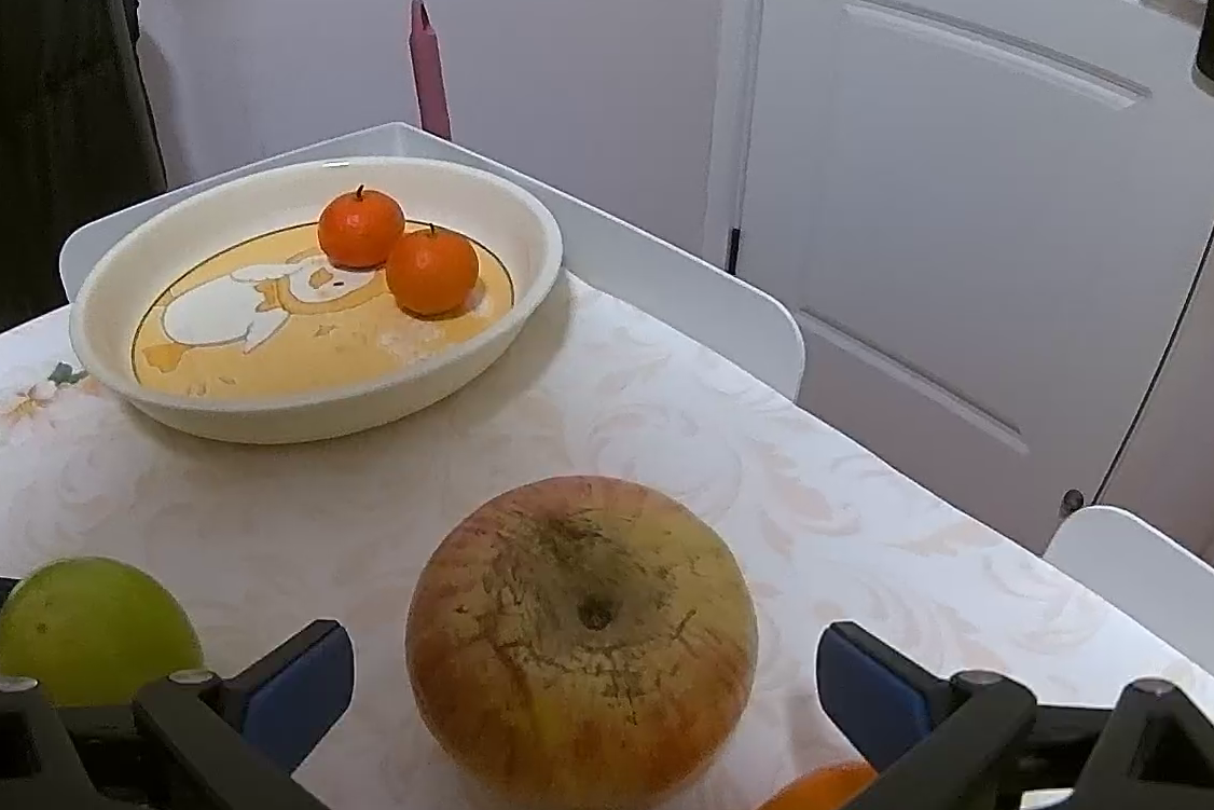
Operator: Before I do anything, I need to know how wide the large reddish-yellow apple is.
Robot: 69 millimeters.
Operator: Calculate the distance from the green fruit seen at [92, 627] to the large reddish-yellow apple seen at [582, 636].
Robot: 108 millimeters.
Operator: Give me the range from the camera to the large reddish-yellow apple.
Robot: 145 millimeters.
